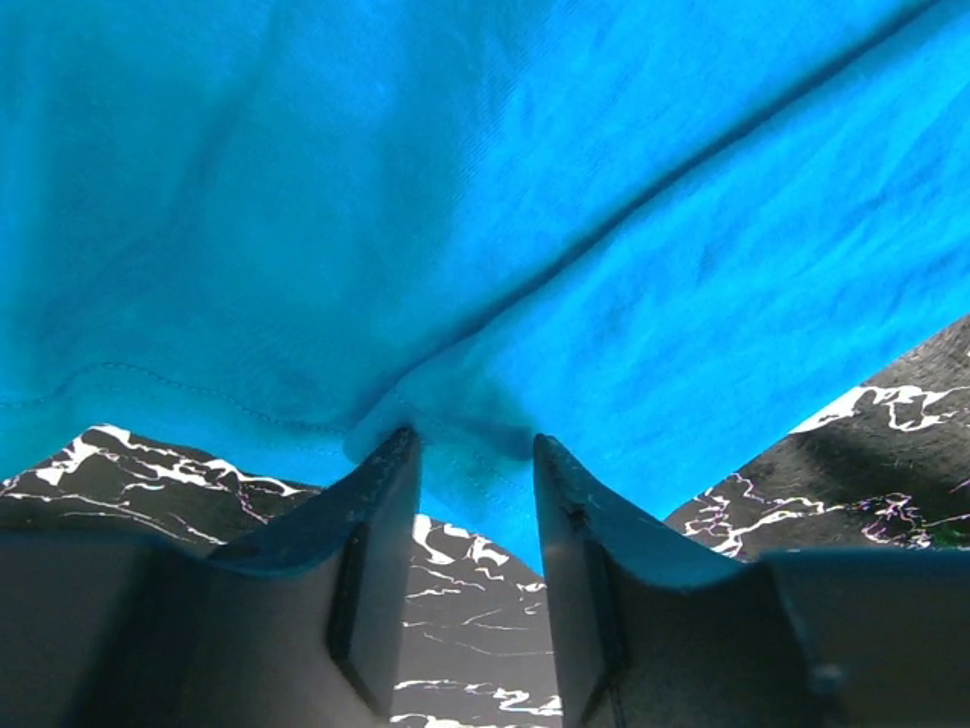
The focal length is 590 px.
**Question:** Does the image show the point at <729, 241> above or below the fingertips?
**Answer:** above

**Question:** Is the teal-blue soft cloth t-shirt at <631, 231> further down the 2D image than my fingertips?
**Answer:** no

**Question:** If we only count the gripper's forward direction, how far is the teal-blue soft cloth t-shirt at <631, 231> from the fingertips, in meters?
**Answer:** 0.020 meters

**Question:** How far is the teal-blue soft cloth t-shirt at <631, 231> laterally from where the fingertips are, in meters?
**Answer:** right 0.032 meters

